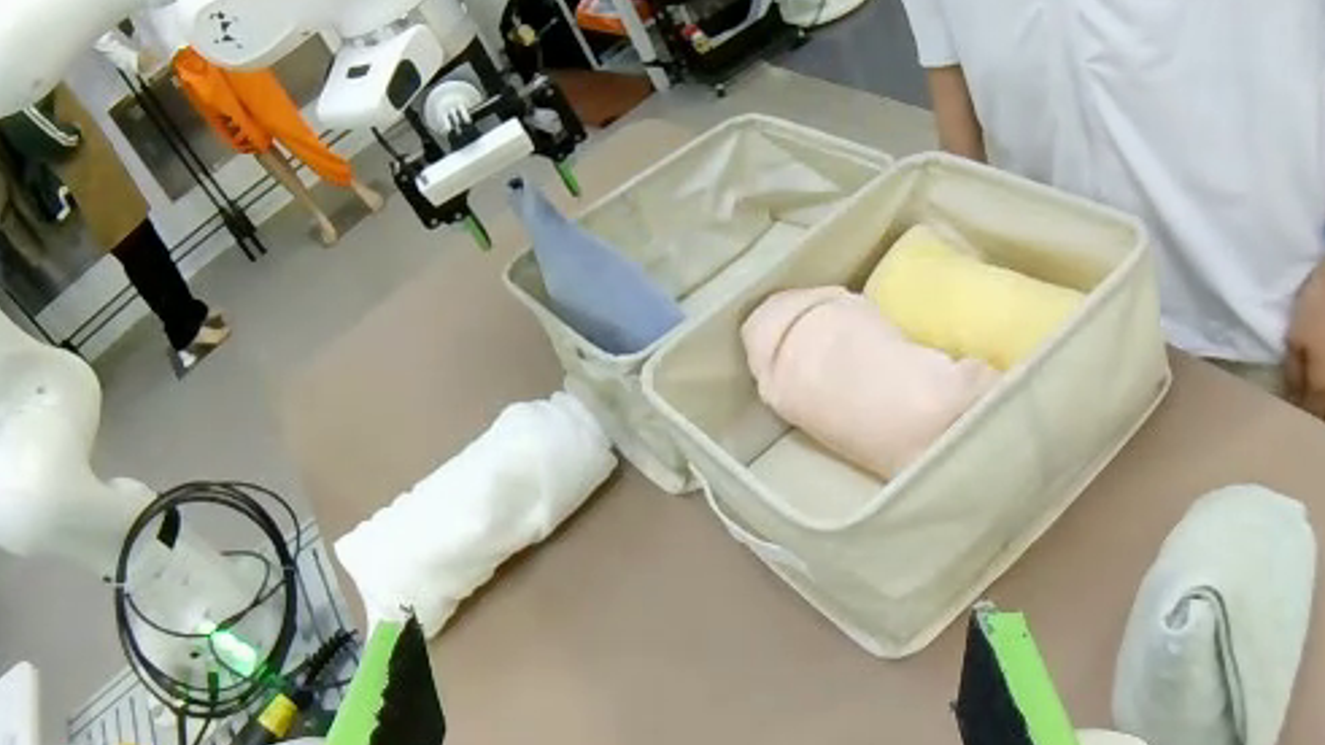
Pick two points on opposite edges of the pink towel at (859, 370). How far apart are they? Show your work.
True size ≈ 9.2 cm
Endpoints: (820, 442), (886, 321)
Size in pixels = √((886 − 820)² + (442 − 321)²) = 138 px
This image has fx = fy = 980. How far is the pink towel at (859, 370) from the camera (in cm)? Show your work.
Depth = focal length × true size ÷ size in pixels = 980 × 9.2 ÷ 138 = 65.3 cm
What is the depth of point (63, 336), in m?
4.07
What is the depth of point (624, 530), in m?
0.73
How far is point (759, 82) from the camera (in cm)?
318.8
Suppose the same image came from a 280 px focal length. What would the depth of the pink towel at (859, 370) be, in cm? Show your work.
Depth = focal length × true size ÷ size in pixels = 280 × 9.2 ÷ 138 = 18.7 cm
